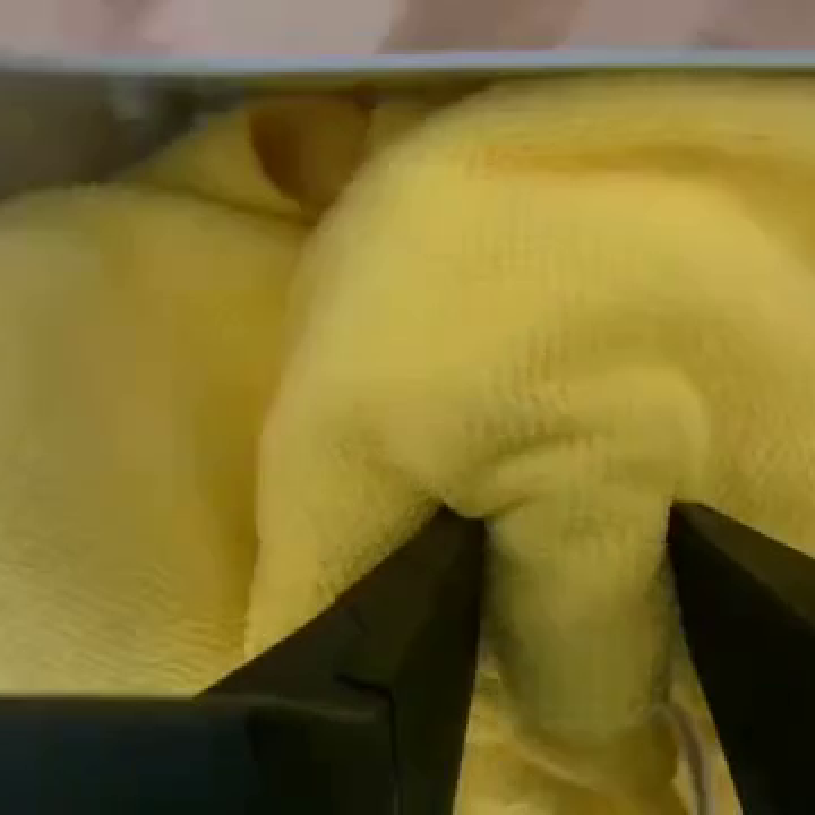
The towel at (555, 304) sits 37 millimeters from the gripper's fingertips.
